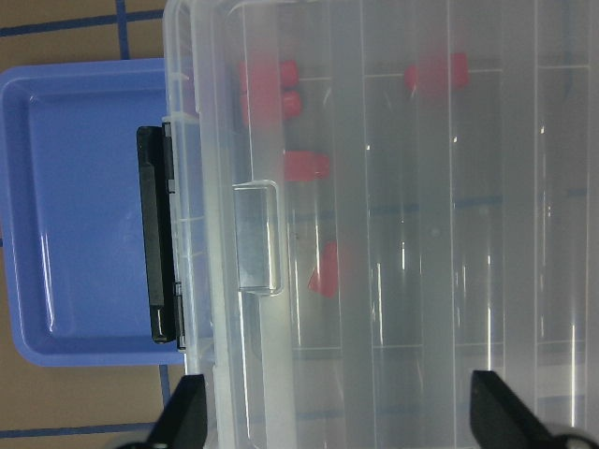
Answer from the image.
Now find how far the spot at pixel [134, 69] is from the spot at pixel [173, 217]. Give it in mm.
Best guess: 220 mm.
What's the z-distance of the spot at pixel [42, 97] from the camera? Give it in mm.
486 mm, roughly.
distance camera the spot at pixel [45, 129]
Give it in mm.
The camera is 490 mm from the spot at pixel [45, 129].
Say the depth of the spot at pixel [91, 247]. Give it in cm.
Close to 50.1 cm.
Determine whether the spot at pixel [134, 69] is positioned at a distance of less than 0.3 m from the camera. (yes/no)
no
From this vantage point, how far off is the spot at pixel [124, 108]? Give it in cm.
Close to 48.5 cm.
